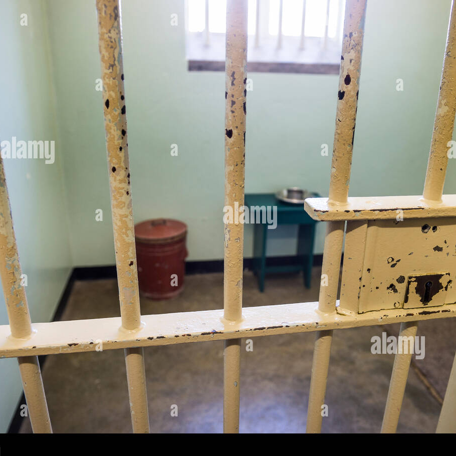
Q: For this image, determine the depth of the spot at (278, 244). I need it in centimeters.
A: Approximately 252.5 cm.
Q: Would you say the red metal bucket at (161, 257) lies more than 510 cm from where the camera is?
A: no
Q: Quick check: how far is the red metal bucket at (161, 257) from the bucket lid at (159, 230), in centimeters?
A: ~12.8 cm
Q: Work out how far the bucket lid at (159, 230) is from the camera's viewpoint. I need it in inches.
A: Somewhere near 85.5 in.
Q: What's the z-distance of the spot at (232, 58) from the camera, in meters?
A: I'd estimate 0.698 m.
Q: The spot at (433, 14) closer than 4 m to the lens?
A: yes
